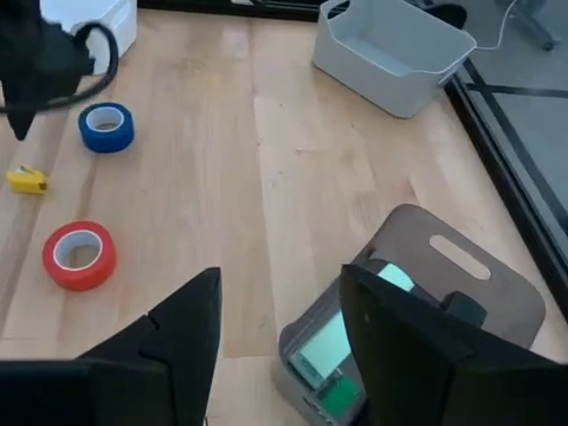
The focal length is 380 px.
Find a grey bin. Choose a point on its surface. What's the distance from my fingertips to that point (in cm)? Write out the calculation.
Where the fingertips would meet: at (280, 281), depth ≈ 10.9 cm
Grey bin: at (389, 49), depth ≈ 60.8 cm
Ahead = object depth - fingertip depth = 60.8 - 10.9 = 49.9 cm
Right of the fingertips ≈ 22.3 cm
Down from the fingertips ≈ -28.4 cm
Straight-line distance = sqrt(ahead^2 + right^2 + down^2) = sqrt(49.9^2 + 22.3^2 + (-28.4)^2) = 61.6 cm
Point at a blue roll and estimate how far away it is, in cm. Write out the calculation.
Location: (105, 122)
Edge pixels: (79, 127), (134, 127)
Size in pixels = 134 - 79 = 55 px
Real size ≈ 5.9 cm
Depth = focal length * real size / size in pixels = 380 * 5.9 / 55 = 40.8 cm
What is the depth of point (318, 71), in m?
0.58
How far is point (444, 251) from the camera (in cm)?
35.2
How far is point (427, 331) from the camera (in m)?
0.07
